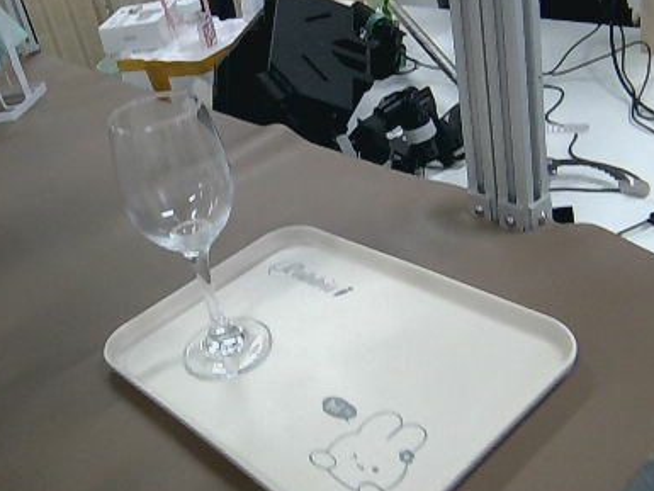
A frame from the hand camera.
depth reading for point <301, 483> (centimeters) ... 48
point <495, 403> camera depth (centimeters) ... 51
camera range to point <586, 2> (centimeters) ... 148
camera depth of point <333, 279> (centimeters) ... 66
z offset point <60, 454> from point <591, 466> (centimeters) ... 8
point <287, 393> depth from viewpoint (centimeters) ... 55
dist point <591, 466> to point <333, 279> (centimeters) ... 27
